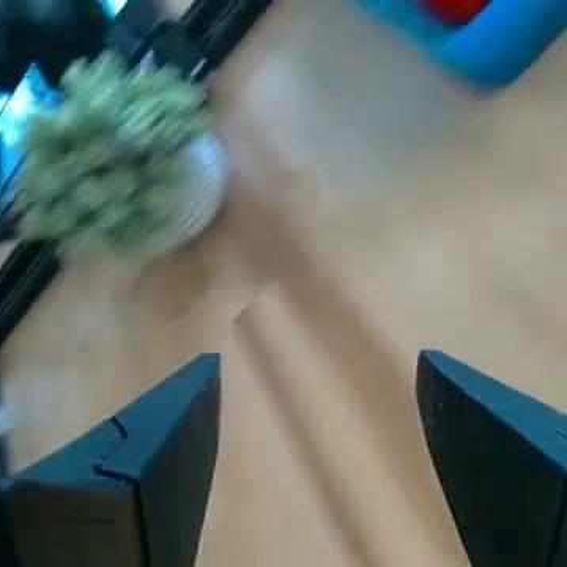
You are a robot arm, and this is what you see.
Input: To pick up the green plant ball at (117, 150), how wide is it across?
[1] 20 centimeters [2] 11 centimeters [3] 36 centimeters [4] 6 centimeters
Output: 2
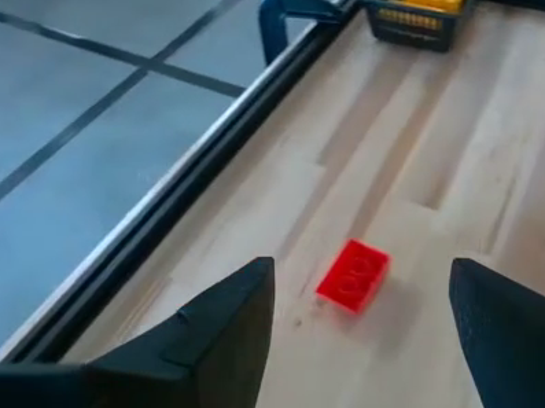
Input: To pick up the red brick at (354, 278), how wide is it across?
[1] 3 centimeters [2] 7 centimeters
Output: 1
